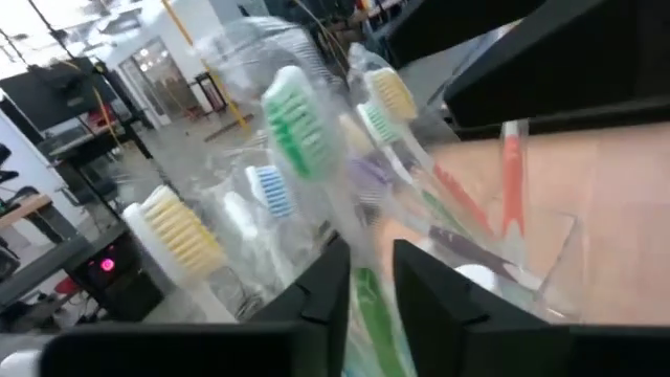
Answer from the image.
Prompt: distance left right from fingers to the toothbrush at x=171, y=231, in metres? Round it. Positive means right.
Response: -0.06

